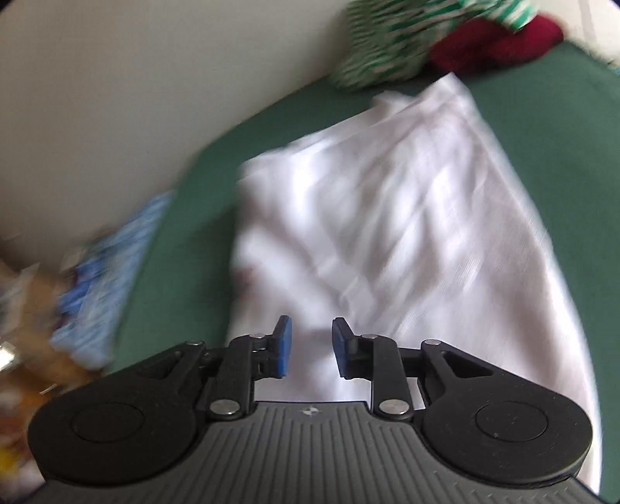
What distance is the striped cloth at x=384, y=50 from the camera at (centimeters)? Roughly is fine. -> 30
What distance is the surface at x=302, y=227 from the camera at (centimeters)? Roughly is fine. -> 24
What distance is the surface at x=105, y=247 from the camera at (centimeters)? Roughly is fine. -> 76
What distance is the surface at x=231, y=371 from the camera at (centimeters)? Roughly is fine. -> 7
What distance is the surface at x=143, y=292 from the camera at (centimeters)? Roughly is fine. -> 43
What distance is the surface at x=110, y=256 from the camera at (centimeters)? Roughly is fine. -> 71
